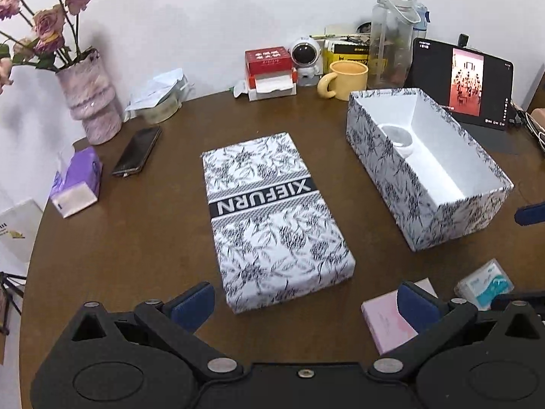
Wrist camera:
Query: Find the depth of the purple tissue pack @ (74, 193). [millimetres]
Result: 393 mm
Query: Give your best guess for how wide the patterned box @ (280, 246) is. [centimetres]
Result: 15.2 cm
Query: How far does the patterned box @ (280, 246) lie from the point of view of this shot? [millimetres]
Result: 337 mm
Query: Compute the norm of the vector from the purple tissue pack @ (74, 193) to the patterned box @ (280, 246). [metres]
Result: 0.409 m
